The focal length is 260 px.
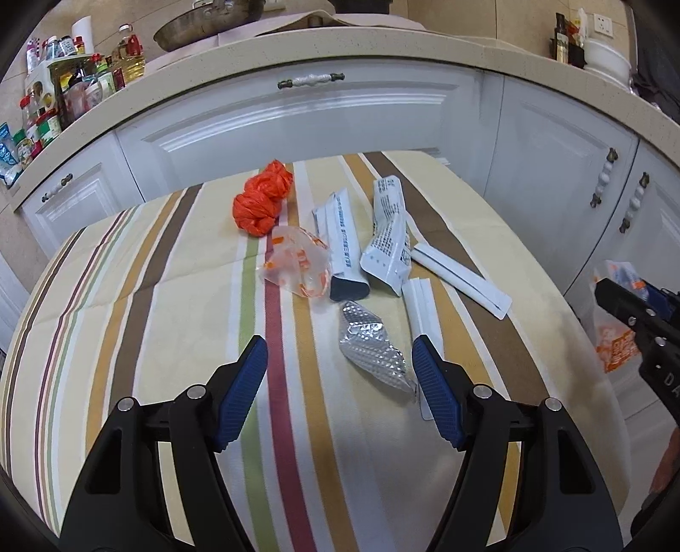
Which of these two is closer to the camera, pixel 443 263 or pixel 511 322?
pixel 511 322

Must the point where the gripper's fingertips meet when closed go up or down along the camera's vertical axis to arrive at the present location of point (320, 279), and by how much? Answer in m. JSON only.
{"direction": "up", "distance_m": 0.031}

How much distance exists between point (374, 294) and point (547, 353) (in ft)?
0.45

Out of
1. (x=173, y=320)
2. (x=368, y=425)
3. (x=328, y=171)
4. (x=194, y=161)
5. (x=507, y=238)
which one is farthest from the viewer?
(x=194, y=161)

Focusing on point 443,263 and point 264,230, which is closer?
point 443,263

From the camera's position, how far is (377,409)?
0.13 metres

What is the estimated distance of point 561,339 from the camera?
14.1 cm

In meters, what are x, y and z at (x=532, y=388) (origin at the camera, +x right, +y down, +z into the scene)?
(0.122, 0.073, 0.123)

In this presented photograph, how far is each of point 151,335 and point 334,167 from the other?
0.992 ft

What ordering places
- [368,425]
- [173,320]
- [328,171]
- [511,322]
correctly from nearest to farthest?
[368,425] < [511,322] < [173,320] < [328,171]

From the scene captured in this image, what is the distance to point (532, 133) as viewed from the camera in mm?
384

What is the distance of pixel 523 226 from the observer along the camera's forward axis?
0.51 metres

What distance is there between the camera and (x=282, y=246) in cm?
18.5

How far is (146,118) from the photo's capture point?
0.32 meters

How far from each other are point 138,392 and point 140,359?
1.16 inches

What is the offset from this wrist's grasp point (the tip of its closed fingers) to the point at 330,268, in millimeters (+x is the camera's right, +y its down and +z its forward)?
(-7, -38, 38)

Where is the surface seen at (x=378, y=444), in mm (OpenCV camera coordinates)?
(20, 91, 118)

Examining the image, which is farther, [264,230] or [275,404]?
[264,230]

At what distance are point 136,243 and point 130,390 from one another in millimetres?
215

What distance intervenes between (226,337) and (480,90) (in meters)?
0.71

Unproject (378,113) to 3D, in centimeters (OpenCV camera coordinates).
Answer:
(7.5, -33.0, 46.1)

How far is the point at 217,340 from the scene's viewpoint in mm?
169

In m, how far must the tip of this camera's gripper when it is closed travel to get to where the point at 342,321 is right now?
0.04

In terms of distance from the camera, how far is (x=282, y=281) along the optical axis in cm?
19.7

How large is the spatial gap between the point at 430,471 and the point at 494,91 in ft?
2.29

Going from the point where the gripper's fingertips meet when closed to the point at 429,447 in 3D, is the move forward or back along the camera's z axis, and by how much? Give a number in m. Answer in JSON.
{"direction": "back", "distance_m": 0.018}

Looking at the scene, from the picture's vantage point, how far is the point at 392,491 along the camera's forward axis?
98mm
